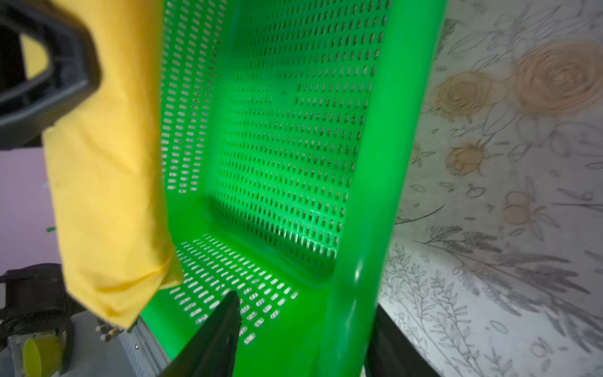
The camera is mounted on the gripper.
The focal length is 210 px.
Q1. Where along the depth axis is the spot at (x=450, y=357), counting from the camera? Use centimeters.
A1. 13.4 centimeters, roughly.

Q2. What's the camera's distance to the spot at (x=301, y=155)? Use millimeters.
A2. Somewhere near 196 millimeters.

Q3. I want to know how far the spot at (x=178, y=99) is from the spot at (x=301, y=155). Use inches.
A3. 6.1 inches or so.

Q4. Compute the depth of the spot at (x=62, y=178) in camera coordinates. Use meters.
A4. Around 0.078 meters.

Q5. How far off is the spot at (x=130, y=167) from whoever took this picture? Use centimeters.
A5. Around 6.8 centimeters.

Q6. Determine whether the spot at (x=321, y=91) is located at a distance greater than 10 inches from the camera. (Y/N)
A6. N.

